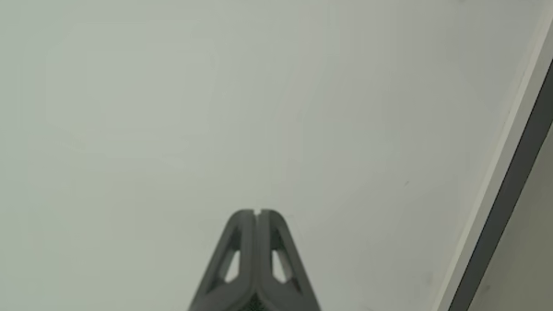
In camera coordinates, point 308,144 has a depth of sixty-seven centimetres.
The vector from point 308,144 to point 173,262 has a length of thirty-one centimetres.
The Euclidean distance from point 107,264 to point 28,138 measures twenty-four centimetres.
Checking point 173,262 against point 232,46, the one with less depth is point 232,46.
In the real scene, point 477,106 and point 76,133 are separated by fifty-eight centimetres, point to point.
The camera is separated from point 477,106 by sixty-seven centimetres.
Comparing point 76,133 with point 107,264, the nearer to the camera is point 76,133.
